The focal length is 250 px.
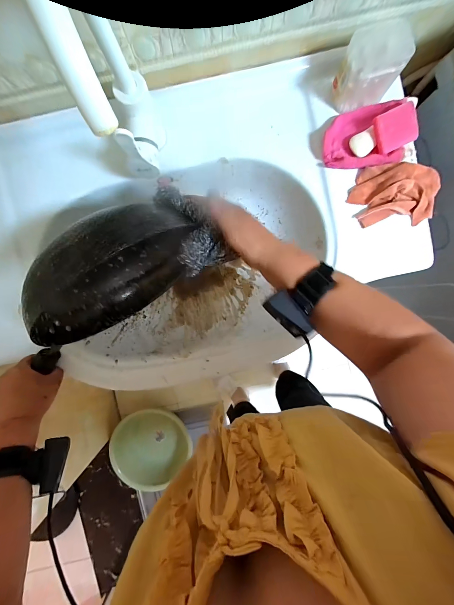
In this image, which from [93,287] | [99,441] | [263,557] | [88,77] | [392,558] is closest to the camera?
[392,558]

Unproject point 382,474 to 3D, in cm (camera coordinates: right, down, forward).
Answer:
(10.8, 12.0, 17.4)

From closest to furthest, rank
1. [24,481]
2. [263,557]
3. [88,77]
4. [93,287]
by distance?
1. [88,77]
2. [263,557]
3. [24,481]
4. [93,287]

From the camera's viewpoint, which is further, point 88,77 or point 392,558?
point 88,77

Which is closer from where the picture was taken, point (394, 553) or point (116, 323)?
point (394, 553)

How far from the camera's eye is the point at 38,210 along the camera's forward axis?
451 mm

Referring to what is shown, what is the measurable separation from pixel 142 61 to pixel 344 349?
0.51m

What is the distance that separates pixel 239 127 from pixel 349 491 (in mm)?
533

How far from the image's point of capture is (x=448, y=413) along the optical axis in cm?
22.4

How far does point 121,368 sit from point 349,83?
604 millimetres

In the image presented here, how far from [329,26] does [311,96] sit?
0.09 meters

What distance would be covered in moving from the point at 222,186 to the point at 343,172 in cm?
22.3

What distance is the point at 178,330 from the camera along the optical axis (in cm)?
52.7

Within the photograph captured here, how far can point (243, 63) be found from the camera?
1.368 ft

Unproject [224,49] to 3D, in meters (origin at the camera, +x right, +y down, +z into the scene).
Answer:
(-0.005, -0.398, 0.395)

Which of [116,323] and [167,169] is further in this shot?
[116,323]

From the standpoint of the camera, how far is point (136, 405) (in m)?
1.23

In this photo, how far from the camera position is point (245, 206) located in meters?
0.56

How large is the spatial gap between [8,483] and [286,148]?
2.140 ft

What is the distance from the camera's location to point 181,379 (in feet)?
1.51

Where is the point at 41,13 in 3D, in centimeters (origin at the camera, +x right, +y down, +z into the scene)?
(-10.2, -15.9, 13.8)

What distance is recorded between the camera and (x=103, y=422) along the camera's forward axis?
1.13 m

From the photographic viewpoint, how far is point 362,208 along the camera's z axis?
444mm
